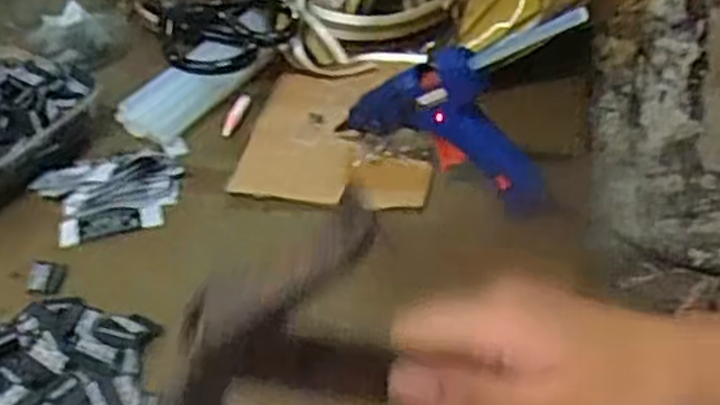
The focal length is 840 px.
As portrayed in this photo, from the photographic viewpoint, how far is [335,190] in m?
0.541

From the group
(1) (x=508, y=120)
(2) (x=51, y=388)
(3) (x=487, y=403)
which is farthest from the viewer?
(1) (x=508, y=120)

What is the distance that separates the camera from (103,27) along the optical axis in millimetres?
711

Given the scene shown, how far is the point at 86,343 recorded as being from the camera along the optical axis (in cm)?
43.6

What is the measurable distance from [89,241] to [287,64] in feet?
0.678

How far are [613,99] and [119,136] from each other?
0.379m

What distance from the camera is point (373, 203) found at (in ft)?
1.738

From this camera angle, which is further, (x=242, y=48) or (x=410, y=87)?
(x=242, y=48)

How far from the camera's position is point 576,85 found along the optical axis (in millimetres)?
679

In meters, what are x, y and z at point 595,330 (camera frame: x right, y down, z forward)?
(0.083, 0.045, 0.295)

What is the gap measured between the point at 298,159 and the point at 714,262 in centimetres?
33.8

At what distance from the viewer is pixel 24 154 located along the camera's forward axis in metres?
0.547

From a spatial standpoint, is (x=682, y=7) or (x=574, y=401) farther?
(x=682, y=7)

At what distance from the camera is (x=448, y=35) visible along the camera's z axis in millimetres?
679

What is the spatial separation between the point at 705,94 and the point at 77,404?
0.440m

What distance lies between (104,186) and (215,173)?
7.4 cm

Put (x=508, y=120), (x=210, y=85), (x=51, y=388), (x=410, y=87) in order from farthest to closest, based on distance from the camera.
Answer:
(x=508, y=120), (x=210, y=85), (x=410, y=87), (x=51, y=388)

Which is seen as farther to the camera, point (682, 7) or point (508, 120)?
point (508, 120)

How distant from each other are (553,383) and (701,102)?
0.361 meters

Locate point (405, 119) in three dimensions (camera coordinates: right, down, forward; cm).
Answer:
(2.8, -5.1, 51.8)

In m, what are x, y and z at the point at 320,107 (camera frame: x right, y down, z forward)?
(-0.028, -0.069, 0.613)

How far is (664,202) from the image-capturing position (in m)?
0.638

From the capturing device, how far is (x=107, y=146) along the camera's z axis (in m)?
0.608
